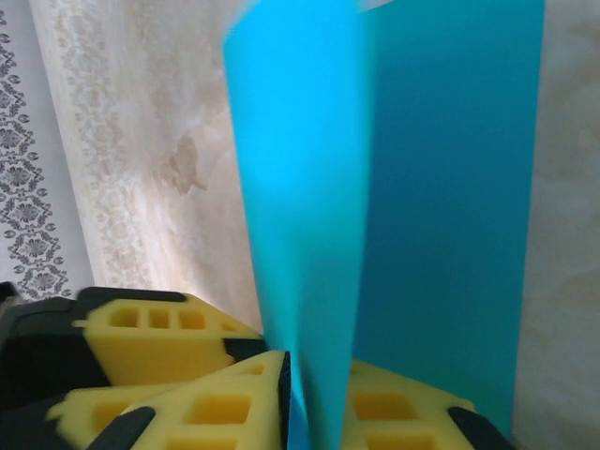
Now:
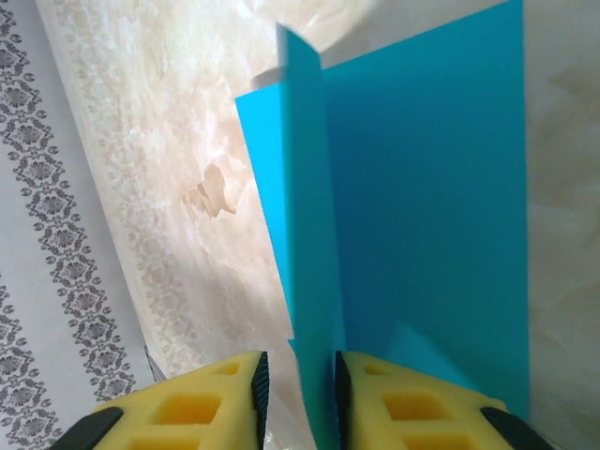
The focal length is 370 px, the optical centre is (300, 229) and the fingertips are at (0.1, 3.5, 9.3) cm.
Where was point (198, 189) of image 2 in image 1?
[169, 163]
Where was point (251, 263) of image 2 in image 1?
[218, 243]
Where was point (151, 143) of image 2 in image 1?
[125, 112]
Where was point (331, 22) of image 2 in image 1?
out of view
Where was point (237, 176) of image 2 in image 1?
[212, 149]
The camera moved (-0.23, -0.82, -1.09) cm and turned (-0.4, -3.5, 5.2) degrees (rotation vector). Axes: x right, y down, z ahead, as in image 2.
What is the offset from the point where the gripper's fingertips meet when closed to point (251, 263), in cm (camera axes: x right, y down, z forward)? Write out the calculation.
Match in image 1: (218, 243)
Lens distortion: small
Without the rotation = (218, 243) rotated by (0.4, 3.5, -5.2) degrees = (243, 247)
Parallax in y = 247 - 263 = -16 px
Pixels from centre = 247 - 229 = 18 px
Depth = (focal length × move down - pixels from centre × move ahead) / parallax = (370 × (-0.82) - 18 × (-1.09)) / (-16) = (-303.4 - (-19.62)) / (-16) = -283.78 / (-16) = 17.7 cm
Right of the camera = (x - centre x) × depth / focal length = (251 - 300) × 17.7 / 370 = -2.3 cm
Down from the camera = (y - centre y) × depth / focal length = (263 - 229) × 17.7 / 370 = 1.6 cm
Offset = (right, down, depth) - fingertips = (-2.3, 1.6, 17.7) - (0.1, 3.5, 9.3) = (-2.4, -1.9, 8.4) cm
Would the fingertips close on that exact spot? no
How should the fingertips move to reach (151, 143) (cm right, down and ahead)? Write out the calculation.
Match in image 1: (125, 112)
Lens distortion: small
Without the rotation = (125, 112) rotated by (0.4, 3.5, -5.2) degrees = (142, 127)
Parallax in y = 127 - 143 = -16 px
Pixels from centre = 127 - 229 = -102 px
Depth = (focal length × move down - pixels from centre × move ahead) / parallax = (370 × (-0.82) - (-102) × (-1.09)) / (-16) = (-303.4 - 111.18) / (-16) = -414.58 / (-16) = 25.9 cm
Right of the camera = (x - centre x) × depth / focal length = (151 - 300) × 25.9 / 370 = -10.4 cm
Down from the camera = (y - centre y) × depth / focal length = (143 - 229) × 25.9 / 370 = -6.0 cm
Offset = (right, down, depth) - fingertips = (-10.4, -6.0, 25.9) - (0.1, 3.5, 9.3) = (-10.5, -9.5, 16.6) cm
Would the fingertips close on that exact spot? no
